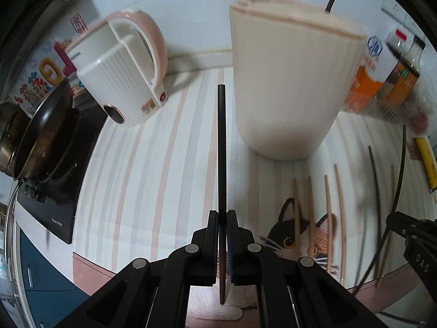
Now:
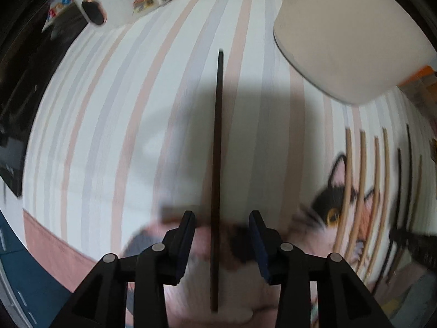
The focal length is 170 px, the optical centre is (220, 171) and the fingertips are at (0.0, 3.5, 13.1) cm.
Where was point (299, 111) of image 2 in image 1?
[255, 181]
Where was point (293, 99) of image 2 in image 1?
[251, 172]
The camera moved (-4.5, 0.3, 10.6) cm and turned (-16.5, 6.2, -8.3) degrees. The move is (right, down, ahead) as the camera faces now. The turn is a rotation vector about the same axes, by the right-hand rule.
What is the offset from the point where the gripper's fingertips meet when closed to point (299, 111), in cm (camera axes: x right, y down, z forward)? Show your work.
In image 1: (255, 181)
Lens distortion: too large to triangulate
Depth ≈ 13.6 cm
Right of the camera ≈ 7.2 cm
Down from the camera ≈ -5.4 cm
From the fingertips = (right, down, depth) − fingertips = (7.2, -5.4, 13.6) − (0.0, 3.5, 13.1) = (7.2, -8.9, 0.5) cm
Is that point where the fingertips would close? no
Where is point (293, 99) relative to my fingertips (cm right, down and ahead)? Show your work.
In image 1: (251, 172)
Lens distortion: too large to triangulate
Depth ≈ 13.7 cm
Right of the camera ≈ 6.8 cm
Down from the camera ≈ -6.7 cm
From the fingertips = (right, down, depth) − fingertips = (6.8, -6.7, 13.7) − (0.0, 3.5, 13.1) = (6.8, -10.2, 0.6) cm
Is that point where the fingertips would close? no
